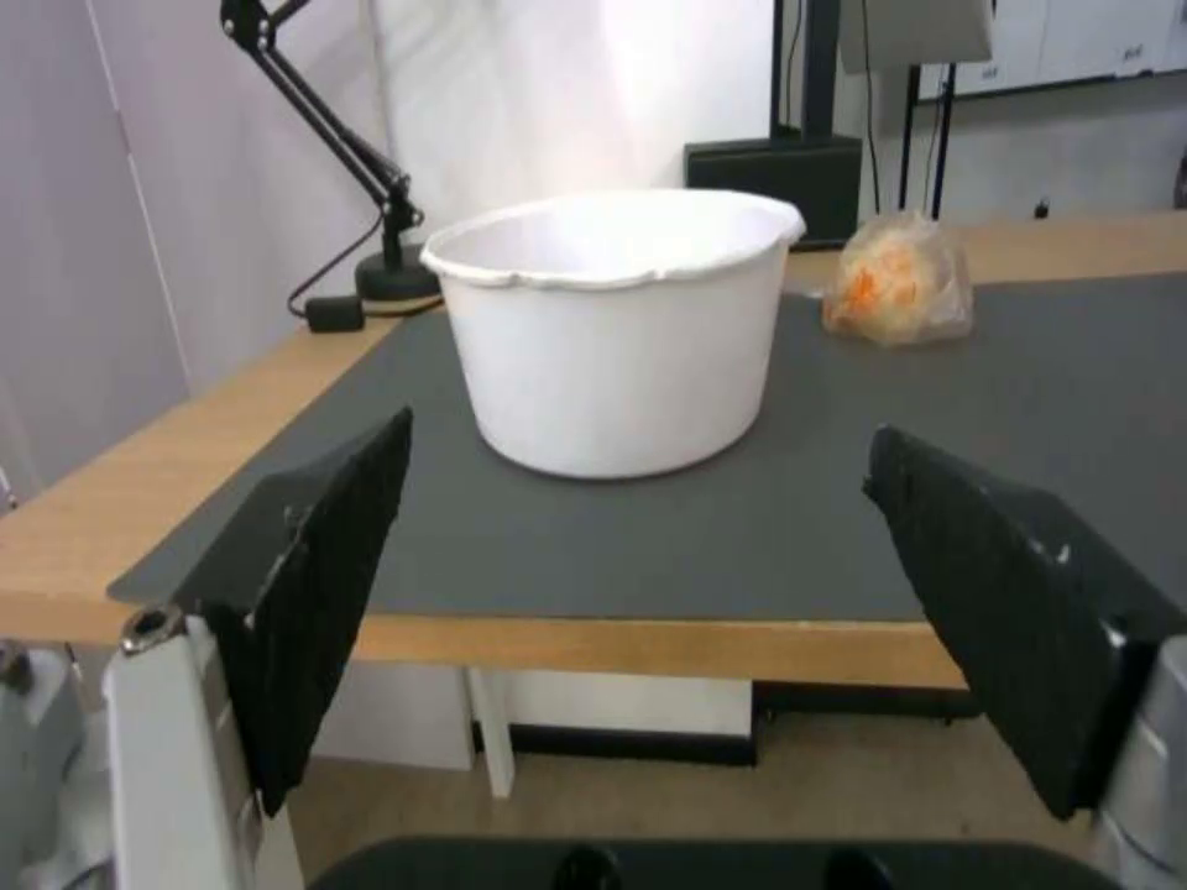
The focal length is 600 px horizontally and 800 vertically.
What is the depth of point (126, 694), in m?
0.066
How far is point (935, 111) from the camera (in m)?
2.493
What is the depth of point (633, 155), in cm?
83.4
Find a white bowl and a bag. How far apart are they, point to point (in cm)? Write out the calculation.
White bowl: at (612, 313), depth ≈ 28.7 cm
Bag: at (900, 288), depth ≈ 43.7 cm
Offset across the image ≈ 22.0 cm
Depth offset = 43.7 − 28.7 = 15.0 cm
Distance = √(offset across the image² + depth offset²) = √(22.0² + 15.0²) = 26.6 cm
